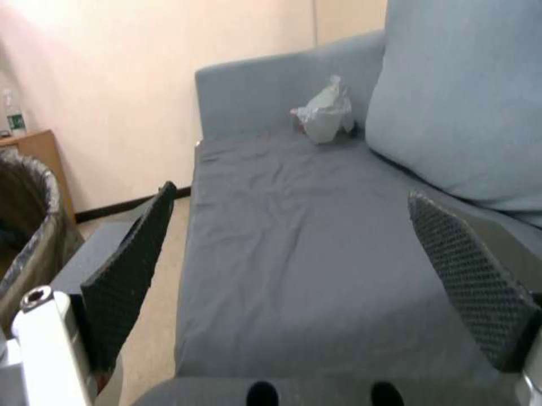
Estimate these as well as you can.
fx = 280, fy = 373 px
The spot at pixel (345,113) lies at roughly 35 in from the camera.
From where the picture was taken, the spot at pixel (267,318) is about 13 in away.
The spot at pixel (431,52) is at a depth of 24 in.
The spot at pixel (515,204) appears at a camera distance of 17 in.
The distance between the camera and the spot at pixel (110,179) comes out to 62 in.
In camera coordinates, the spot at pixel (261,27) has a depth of 62 in.
